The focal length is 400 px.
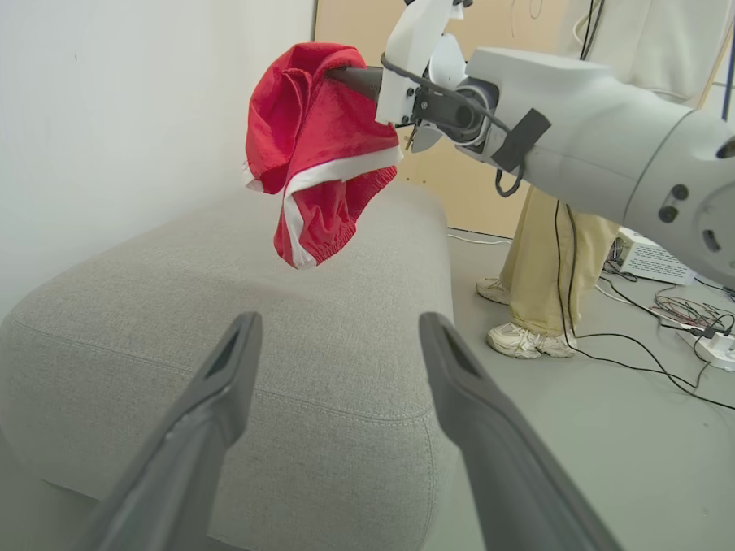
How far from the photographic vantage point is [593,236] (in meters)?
1.002

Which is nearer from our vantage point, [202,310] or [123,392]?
[123,392]

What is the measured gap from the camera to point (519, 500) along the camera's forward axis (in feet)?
0.197

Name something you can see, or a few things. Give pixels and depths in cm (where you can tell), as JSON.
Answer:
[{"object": "grey seat", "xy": [186, 323], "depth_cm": 41.6}, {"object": "clothing", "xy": [315, 149]}, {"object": "power strip", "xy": [724, 344], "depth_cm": 132.4}]

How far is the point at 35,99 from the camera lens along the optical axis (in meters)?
0.611

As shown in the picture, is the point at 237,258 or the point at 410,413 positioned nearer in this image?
the point at 410,413

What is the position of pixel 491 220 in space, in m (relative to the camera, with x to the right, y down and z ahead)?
(0.618, -0.272, 2.013)

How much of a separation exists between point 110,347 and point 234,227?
0.989 feet

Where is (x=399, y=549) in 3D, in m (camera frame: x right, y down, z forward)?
(0.035, 0.295, 0.403)

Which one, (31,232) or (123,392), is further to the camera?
(31,232)

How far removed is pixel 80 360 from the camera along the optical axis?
0.388 meters

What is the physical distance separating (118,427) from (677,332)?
1.760 metres

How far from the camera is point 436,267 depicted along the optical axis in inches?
28.08

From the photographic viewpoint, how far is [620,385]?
1.093 meters

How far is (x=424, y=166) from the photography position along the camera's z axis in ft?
6.248

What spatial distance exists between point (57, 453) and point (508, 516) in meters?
0.551

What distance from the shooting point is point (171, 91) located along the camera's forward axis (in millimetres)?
885

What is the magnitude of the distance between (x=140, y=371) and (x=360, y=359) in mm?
227
